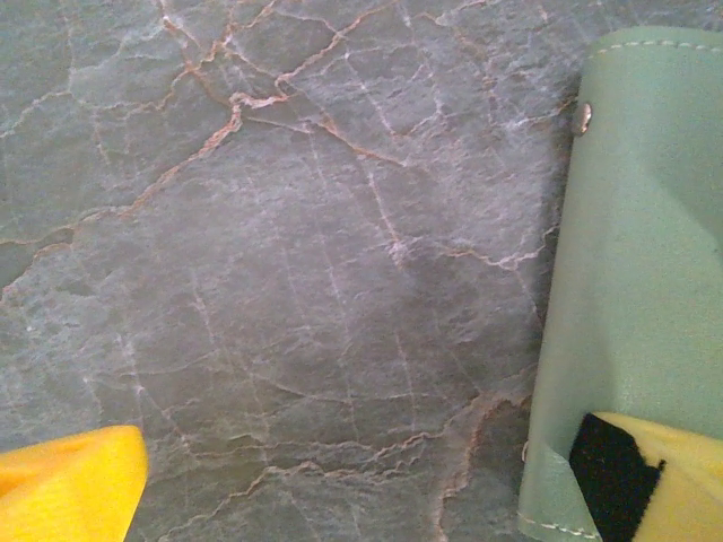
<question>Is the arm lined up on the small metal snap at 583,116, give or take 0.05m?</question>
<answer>no</answer>
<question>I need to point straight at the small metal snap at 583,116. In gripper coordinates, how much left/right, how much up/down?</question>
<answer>right: 0.045m / up: 0.061m</answer>
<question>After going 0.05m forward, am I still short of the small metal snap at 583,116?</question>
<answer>no</answer>
